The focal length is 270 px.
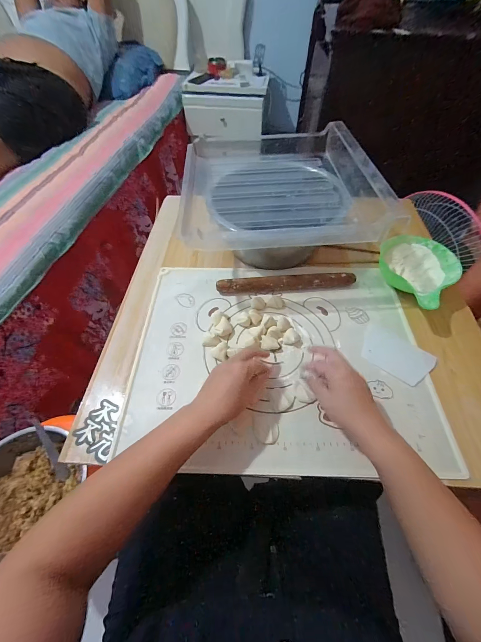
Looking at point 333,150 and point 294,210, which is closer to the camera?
point 294,210

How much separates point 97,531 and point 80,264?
2.748 ft

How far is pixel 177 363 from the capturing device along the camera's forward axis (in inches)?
18.69

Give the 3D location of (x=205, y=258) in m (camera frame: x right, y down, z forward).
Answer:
(-0.081, -0.144, 0.620)

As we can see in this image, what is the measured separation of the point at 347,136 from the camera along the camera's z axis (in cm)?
55.4

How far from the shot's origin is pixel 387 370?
453mm

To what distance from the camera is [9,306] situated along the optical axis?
2.191ft

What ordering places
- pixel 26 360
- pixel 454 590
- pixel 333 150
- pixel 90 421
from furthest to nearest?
pixel 26 360, pixel 333 150, pixel 90 421, pixel 454 590

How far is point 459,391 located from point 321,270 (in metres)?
0.342

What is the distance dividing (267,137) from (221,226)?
4.518ft

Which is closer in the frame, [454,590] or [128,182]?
[454,590]

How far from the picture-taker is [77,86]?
3.688 feet

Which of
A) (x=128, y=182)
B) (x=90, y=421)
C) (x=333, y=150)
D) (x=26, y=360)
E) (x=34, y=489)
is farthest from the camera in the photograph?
(x=128, y=182)

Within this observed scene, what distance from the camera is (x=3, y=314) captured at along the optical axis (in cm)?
65.1

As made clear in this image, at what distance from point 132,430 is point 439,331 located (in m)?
0.566

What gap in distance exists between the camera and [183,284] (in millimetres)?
580

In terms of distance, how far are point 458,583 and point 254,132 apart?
186.2 centimetres

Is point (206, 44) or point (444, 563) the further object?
point (206, 44)

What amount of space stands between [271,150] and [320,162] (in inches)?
45.29

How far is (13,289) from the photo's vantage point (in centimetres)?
68.0

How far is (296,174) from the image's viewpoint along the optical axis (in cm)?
61.7

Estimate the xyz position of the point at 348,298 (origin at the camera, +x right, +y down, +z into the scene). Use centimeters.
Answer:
(22.1, -4.6, 54.7)

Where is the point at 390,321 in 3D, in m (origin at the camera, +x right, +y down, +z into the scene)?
(0.288, 0.001, 0.515)
